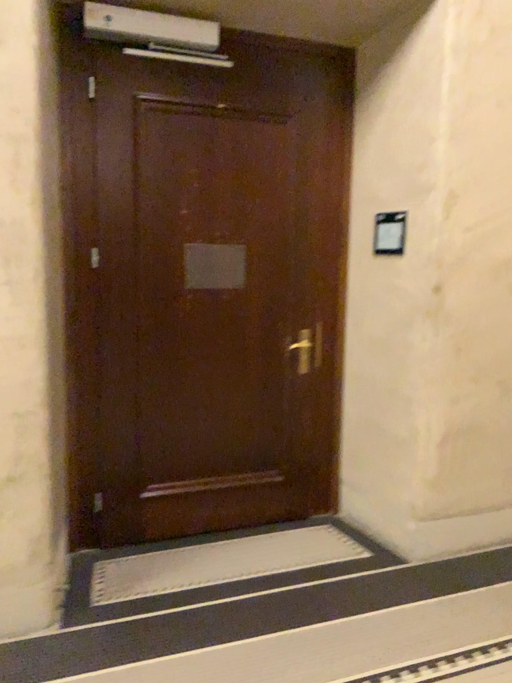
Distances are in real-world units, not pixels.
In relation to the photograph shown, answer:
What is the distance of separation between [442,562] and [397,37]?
99.8 inches

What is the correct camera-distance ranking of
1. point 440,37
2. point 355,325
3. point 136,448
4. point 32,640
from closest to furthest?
point 32,640 < point 440,37 < point 136,448 < point 355,325

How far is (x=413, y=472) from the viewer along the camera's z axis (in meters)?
2.81

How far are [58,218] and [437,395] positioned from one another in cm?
194

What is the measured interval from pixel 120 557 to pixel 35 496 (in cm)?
77

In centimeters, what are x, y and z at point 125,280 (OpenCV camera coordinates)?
(-63, -28, 273)

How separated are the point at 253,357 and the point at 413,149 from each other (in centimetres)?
128

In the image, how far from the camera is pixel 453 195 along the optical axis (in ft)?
8.61

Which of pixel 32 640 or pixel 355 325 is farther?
pixel 355 325

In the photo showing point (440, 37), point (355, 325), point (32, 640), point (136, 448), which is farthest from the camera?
point (355, 325)

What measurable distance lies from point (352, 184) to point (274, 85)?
2.07 feet

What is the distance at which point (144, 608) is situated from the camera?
7.88 ft

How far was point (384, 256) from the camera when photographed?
2.87 m

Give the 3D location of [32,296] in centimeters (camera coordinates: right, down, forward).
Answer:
(-82, -16, 208)

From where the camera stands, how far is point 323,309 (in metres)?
3.13

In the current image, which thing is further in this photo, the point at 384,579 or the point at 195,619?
the point at 384,579

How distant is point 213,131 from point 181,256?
0.62m

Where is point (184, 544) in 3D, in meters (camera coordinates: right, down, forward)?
(-0.38, 1.06, 2.95)

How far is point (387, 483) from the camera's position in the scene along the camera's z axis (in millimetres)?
2926

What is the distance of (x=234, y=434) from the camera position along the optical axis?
304 cm

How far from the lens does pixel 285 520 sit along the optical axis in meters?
3.21

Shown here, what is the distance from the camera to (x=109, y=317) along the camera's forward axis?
2.73 meters

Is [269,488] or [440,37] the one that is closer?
[440,37]
